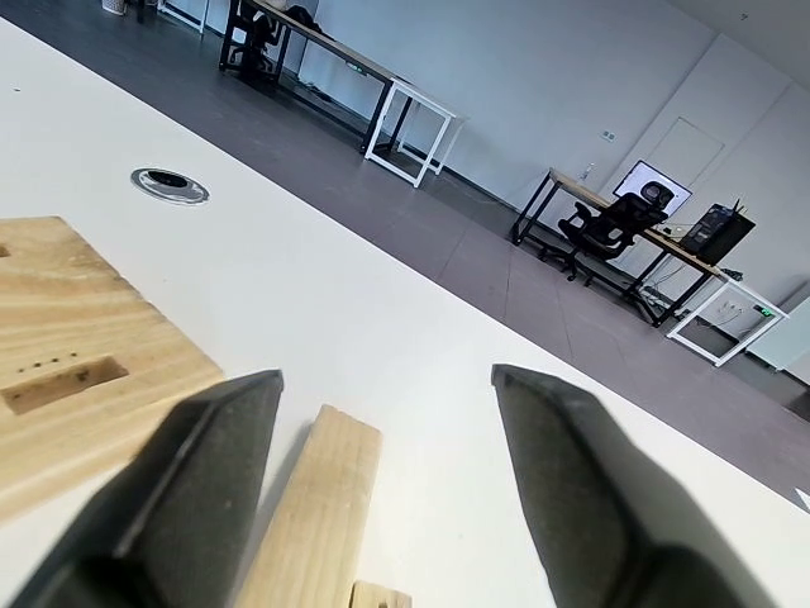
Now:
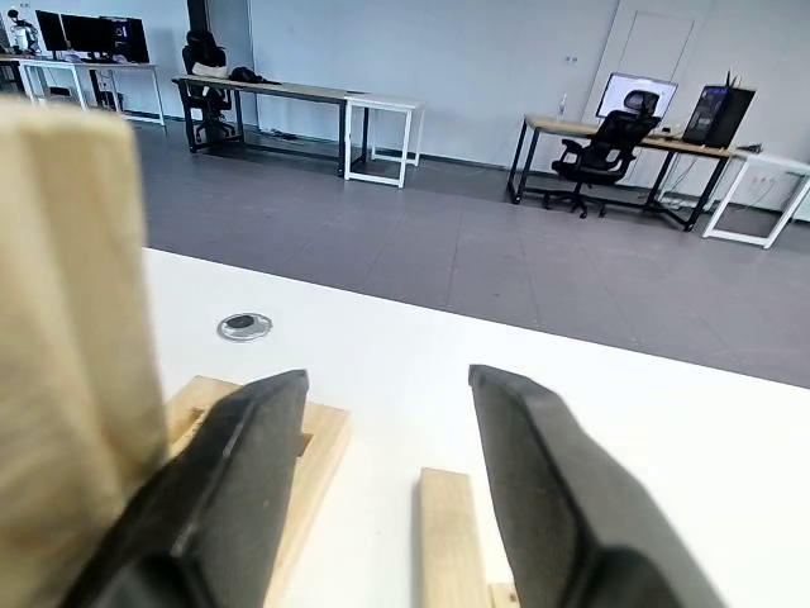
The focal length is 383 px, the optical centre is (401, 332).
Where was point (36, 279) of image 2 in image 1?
out of view
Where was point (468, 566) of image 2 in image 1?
[334, 545]
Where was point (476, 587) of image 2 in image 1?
[333, 577]
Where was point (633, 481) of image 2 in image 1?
on the gripper
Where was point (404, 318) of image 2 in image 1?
[371, 258]
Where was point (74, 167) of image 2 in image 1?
out of view
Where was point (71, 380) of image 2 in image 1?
out of view
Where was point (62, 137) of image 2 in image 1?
out of view
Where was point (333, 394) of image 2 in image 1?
[250, 294]
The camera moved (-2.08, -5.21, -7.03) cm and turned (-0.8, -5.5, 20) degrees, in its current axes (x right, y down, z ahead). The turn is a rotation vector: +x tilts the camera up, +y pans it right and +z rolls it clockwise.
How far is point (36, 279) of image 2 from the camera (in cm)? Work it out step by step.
Match in image 1: out of view, so can't triangulate
Estimated depth ≈ 5.0 cm
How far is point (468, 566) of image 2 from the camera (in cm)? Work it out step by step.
Match in image 1: (334, 545)
Lens distortion: small
With the camera's turn undone = (334, 545) rotated by (0.8, 5.5, -20) degrees = (446, 541)
Disparity in y = 541 - 566 = -25 px
Pixels from centre = 541 - 332 = 209 px
Depth = (focal length · move down - pixels from centre · move ahead) / disparity = (383 · (-5.21) - 209 · (-7.03)) / (-25) = (-1995.43 - (-1469.27)) / (-25) = -526.16 / (-25) = 21.0 cm
